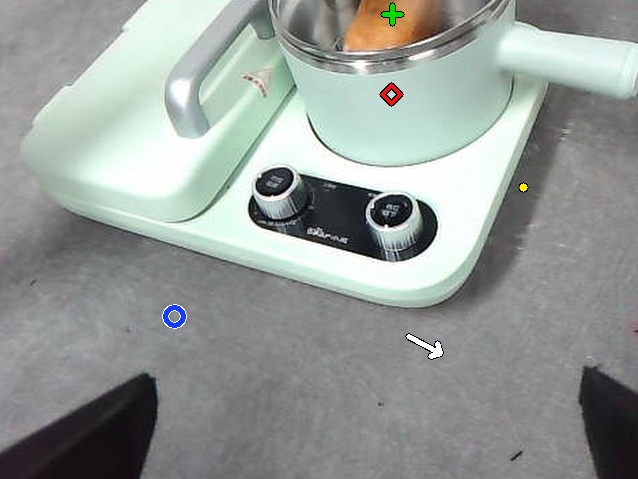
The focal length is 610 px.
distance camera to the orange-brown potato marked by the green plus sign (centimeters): 37.5
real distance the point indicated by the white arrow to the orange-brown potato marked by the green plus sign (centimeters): 21.2
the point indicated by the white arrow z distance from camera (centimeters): 38.3
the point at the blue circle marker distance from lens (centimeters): 45.5
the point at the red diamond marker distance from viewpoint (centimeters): 36.3
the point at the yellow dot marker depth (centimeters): 44.2
